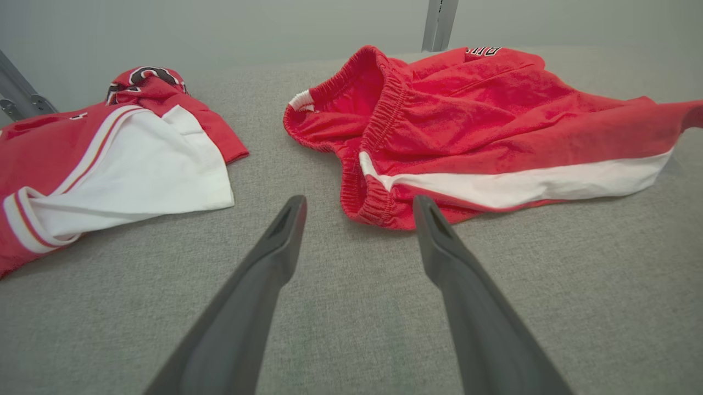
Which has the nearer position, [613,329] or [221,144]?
[613,329]

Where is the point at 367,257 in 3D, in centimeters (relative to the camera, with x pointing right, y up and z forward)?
(1.1, -4.6, 17.8)

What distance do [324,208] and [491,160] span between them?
0.133m

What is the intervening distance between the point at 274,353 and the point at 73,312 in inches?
5.29

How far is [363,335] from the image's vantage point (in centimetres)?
15.2

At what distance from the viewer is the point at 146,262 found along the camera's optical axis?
0.583 feet

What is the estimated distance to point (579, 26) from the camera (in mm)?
720

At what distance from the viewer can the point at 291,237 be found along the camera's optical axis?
0.279ft

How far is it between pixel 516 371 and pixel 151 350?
184mm

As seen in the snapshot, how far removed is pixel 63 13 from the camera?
0.515 m

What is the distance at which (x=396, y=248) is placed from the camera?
0.181 meters

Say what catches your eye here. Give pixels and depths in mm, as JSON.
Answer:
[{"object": "shorts", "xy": [494, 125], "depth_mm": 225}, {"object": "jersey", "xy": [110, 153], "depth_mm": 207}]

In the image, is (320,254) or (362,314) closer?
(362,314)

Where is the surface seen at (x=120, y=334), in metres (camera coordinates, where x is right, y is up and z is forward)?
(-0.137, -0.087, 0.152)

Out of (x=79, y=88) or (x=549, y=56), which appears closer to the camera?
(x=549, y=56)

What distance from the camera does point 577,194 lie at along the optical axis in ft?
0.632

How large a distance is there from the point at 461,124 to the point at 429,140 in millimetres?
31

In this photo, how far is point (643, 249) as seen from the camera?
17.9 cm
